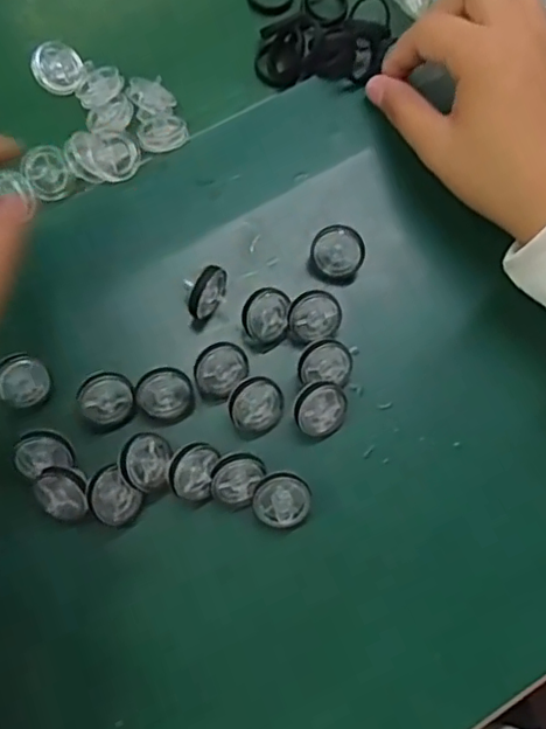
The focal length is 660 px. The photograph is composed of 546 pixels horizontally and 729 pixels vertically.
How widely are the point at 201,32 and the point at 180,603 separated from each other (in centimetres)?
43.1

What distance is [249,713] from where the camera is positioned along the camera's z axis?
0.282m

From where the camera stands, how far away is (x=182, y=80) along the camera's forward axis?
0.542 meters

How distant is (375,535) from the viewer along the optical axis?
0.304 metres

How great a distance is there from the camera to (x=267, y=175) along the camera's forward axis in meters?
0.331

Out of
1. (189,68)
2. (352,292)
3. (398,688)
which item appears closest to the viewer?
(398,688)

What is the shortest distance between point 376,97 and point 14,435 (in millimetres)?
236

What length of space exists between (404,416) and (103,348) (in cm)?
14.5

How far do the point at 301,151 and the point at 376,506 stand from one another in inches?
7.03

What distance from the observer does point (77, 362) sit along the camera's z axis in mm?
305

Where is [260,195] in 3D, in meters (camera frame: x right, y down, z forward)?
(-0.006, -0.085, 0.331)

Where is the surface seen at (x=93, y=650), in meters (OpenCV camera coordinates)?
(-0.076, 0.121, 0.279)

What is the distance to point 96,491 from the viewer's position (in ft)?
0.902

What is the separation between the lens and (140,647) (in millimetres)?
284

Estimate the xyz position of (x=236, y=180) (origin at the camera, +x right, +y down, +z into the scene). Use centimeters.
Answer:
(-1.8, -9.2, 33.0)

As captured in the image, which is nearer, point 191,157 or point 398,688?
point 398,688

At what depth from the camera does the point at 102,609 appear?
0.285 m

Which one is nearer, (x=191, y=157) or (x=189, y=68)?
(x=191, y=157)

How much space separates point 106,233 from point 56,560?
0.152 metres

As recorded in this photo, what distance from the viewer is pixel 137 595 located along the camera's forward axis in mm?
290

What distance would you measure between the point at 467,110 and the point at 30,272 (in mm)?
207

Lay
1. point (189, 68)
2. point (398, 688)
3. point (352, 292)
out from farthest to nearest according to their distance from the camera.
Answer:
point (189, 68) → point (352, 292) → point (398, 688)

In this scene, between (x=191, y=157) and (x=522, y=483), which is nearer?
(x=522, y=483)
